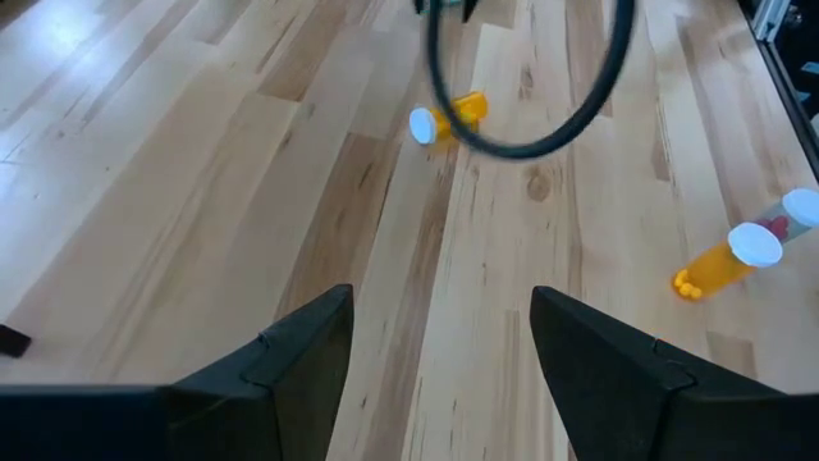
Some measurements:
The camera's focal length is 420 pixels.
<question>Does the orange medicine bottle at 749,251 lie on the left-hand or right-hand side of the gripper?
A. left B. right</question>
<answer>B</answer>
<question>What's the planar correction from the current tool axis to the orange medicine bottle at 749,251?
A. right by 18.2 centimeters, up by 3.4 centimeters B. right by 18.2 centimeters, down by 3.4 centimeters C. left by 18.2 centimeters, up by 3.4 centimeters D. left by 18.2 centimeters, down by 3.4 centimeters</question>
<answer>B</answer>
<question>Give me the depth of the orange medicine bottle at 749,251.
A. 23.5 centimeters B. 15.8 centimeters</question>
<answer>A</answer>
